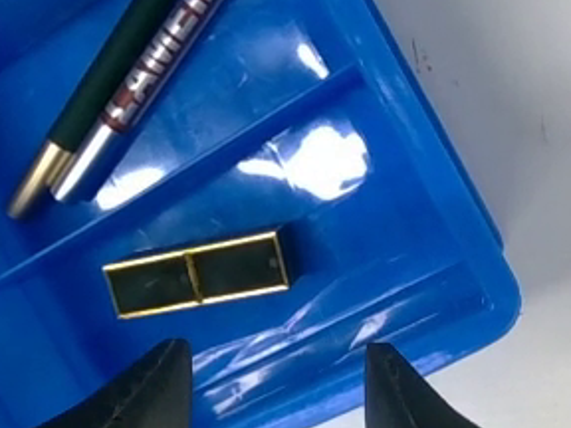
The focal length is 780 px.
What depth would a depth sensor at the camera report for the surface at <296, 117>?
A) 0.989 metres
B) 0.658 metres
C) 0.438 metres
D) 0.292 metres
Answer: D
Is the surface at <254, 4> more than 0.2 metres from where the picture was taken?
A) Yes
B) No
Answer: A
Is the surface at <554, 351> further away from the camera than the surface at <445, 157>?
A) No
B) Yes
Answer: B
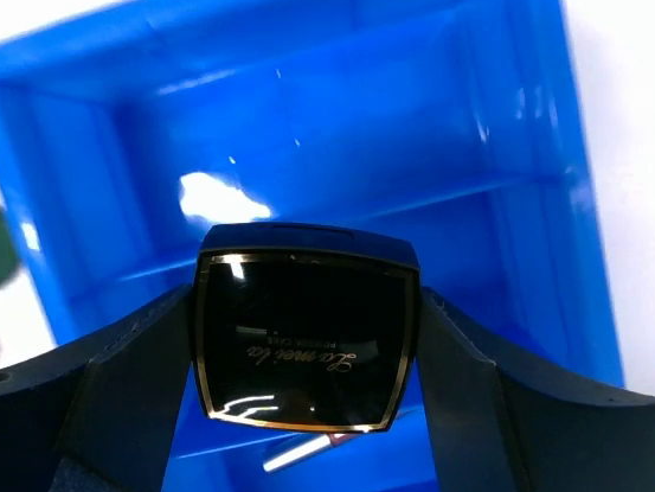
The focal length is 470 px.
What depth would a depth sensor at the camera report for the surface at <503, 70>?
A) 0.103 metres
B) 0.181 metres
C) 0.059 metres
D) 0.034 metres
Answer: B
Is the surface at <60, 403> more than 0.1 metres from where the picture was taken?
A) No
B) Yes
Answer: A
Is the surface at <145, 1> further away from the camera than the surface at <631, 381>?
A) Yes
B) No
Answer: B
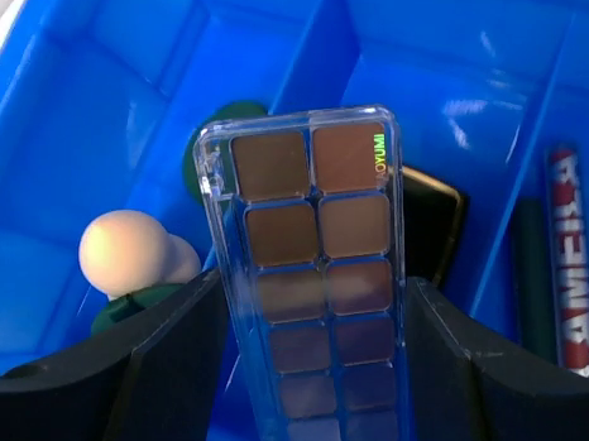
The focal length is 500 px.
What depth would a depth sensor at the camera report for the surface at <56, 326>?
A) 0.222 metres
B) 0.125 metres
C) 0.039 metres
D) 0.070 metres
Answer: A
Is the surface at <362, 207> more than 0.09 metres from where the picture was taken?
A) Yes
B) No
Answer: A
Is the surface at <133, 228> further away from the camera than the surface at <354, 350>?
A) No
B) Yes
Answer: B
